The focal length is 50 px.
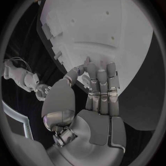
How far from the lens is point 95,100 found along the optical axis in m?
0.091

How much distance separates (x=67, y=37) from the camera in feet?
0.375

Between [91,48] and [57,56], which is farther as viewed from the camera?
[57,56]

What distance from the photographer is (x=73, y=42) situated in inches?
4.52

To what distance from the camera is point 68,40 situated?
0.120 meters

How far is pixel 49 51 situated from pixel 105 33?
530 millimetres

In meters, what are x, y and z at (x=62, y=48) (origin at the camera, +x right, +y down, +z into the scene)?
(-0.082, -0.107, 0.161)

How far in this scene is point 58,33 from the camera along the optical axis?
10.2cm

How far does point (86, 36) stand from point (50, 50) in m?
0.440

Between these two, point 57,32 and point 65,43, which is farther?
point 65,43

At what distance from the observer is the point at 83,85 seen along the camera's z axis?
37.0 cm

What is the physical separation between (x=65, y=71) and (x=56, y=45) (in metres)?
0.271

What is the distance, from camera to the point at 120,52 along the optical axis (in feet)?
0.205

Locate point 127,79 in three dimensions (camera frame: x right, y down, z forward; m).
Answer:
(0.098, -0.006, 0.080)

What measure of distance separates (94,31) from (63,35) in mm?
110

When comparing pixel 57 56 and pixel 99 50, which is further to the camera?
pixel 57 56

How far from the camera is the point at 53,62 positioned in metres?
1.087
